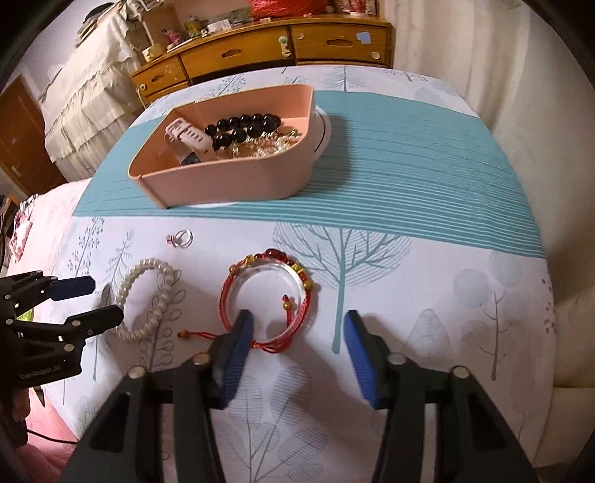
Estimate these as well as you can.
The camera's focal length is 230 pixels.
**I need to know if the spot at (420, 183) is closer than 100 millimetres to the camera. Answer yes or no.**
No.

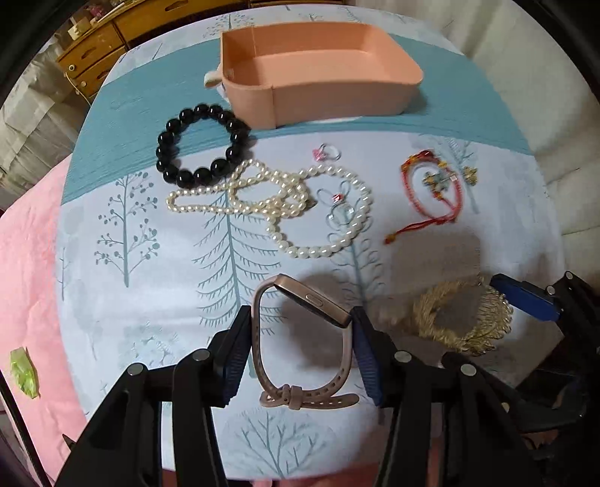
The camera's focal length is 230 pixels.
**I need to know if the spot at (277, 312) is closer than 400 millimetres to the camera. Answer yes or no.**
Yes.

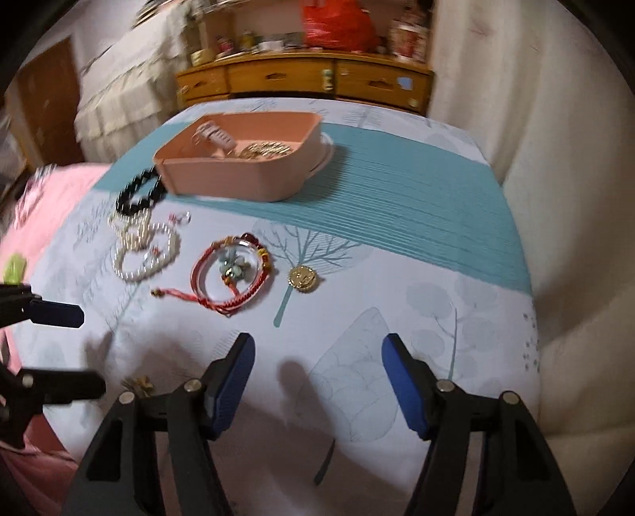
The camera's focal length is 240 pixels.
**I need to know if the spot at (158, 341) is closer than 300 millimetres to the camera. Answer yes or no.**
Yes.

